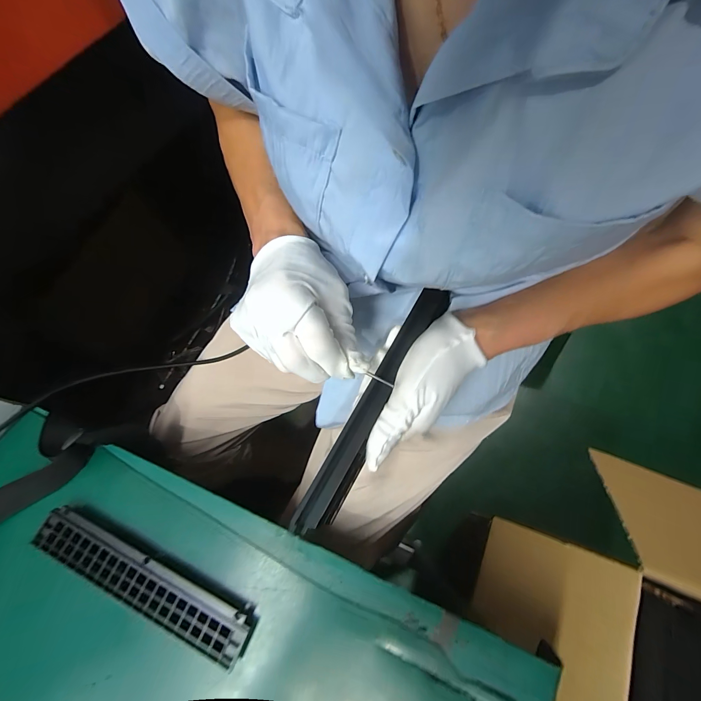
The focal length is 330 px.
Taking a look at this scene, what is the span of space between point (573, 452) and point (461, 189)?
1.043 m

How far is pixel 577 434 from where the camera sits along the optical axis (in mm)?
944

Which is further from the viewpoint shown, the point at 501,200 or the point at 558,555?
the point at 558,555

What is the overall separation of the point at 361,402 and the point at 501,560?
39.6 cm

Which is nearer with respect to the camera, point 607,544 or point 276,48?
point 276,48

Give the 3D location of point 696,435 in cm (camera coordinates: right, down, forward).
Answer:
(121.6, 29.9, 114.8)

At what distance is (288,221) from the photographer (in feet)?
0.890

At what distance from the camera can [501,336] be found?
0.237 m

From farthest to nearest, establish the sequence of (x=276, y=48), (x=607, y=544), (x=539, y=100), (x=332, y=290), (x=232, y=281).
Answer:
1. (x=232, y=281)
2. (x=607, y=544)
3. (x=332, y=290)
4. (x=276, y=48)
5. (x=539, y=100)

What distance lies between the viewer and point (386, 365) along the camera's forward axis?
24.5 centimetres

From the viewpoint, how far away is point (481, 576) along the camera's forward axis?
0.470m

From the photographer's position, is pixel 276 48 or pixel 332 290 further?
pixel 332 290

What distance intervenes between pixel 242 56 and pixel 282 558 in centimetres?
42.8

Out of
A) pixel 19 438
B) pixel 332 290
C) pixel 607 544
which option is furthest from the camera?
pixel 607 544

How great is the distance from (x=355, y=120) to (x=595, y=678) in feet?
1.772

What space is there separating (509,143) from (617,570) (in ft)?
1.482

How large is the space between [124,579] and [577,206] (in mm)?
425

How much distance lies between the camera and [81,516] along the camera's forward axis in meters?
0.316

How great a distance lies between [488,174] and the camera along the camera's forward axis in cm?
13.7

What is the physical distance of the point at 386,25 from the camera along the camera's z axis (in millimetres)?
124

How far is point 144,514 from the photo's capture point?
327 mm

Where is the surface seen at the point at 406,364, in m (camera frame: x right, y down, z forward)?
(0.040, 0.010, 0.235)

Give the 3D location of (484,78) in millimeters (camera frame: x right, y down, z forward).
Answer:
(47, -96, 115)
